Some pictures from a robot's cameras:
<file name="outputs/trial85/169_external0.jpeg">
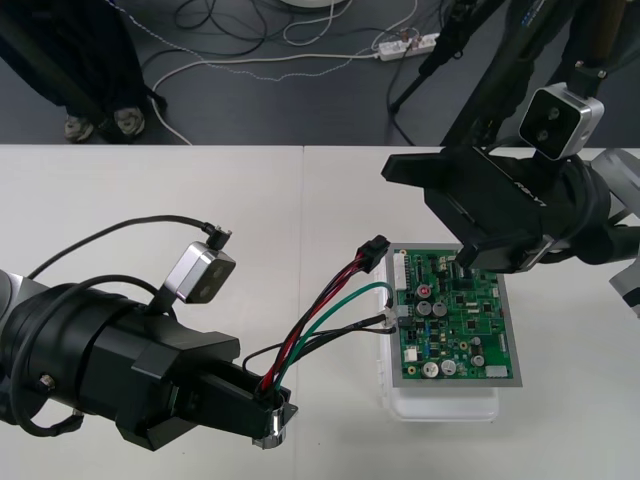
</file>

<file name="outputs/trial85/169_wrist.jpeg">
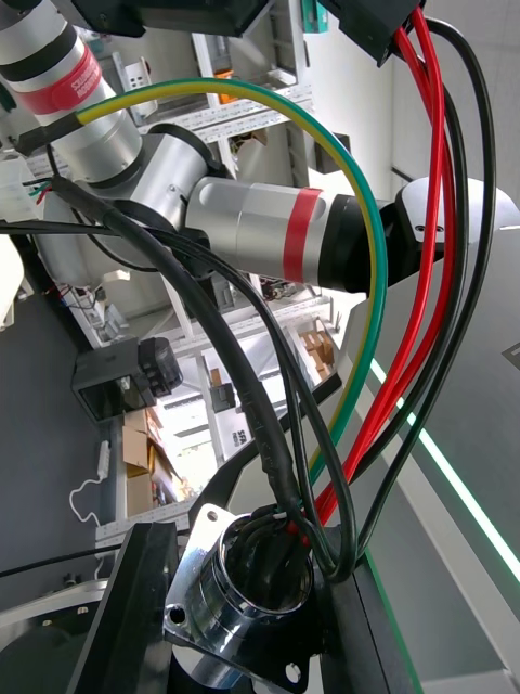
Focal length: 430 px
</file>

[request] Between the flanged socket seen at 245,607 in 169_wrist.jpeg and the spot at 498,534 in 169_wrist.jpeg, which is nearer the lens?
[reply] flanged socket seen at 245,607 in 169_wrist.jpeg
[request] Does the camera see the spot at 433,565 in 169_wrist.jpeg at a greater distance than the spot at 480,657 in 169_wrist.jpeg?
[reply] Yes.
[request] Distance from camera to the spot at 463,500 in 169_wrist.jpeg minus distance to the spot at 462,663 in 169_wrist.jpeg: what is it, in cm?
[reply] 2.2
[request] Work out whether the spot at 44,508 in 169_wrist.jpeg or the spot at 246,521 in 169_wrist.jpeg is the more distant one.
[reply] spot at 44,508 in 169_wrist.jpeg
